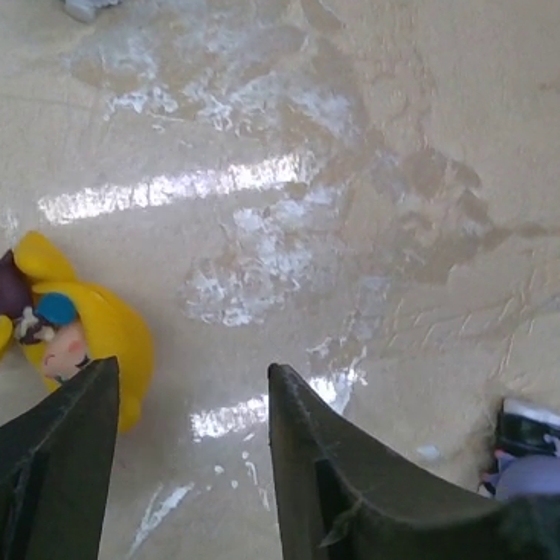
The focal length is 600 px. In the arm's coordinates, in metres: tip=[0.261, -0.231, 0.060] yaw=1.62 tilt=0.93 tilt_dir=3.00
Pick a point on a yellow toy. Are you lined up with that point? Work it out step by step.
Yellow toy: pixel (29, 299)
Where the gripper would land if it went straight down: (162, 361)
Offset right in the image ≈ -0.040 m
Offset up in the image ≈ 0.019 m
Image right, in the arm's axes = (cos(yaw), sin(yaw)) = (cos(1.62), sin(1.62)) = (-0.049, 0.999)
Image up, in the arm's axes = (-sin(yaw), cos(yaw)) = (-0.999, -0.049)
Move = offset right × image right + offset up × image up = -0.040 × (-0.049, 0.999) + 0.019 × (-0.999, -0.049) = (-0.017, -0.041) m
Target = tip + move = (0.261, -0.231) + (-0.017, -0.041) = (0.244, -0.272) m
Distance to move = √((-0.017)² + (-0.041)²) = 0.044 m
Lined up (within 0.02 m)? 0.044 ≥ 0.02, so no
